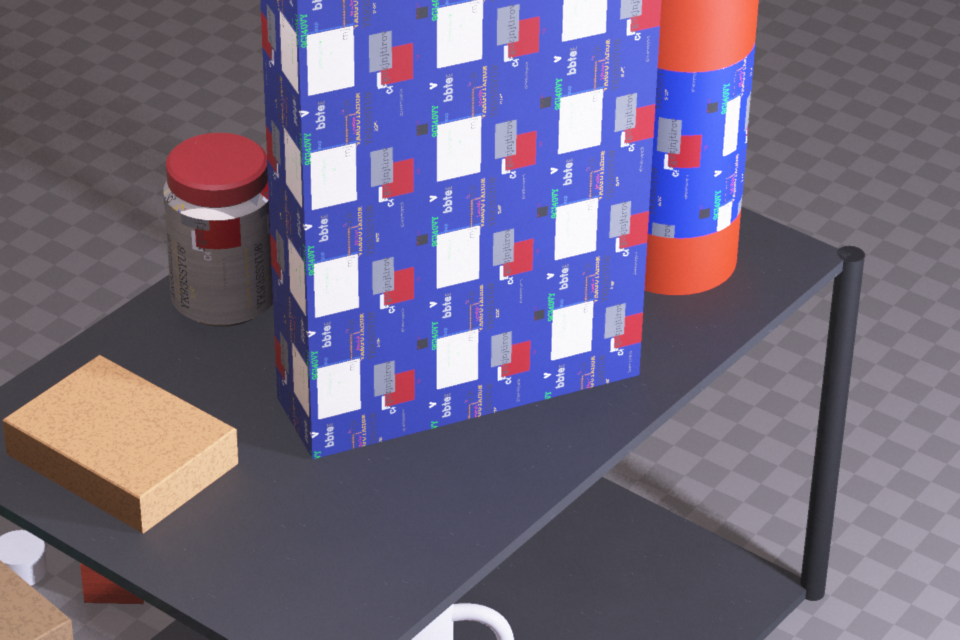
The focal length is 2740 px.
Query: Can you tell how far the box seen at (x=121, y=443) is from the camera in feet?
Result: 4.7 feet.
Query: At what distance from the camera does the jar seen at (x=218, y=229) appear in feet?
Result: 4.9 feet.
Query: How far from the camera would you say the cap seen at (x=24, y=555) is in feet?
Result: 5.8 feet.
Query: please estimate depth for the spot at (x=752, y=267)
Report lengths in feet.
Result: 5.2 feet.
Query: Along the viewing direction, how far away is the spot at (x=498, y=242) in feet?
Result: 4.6 feet.
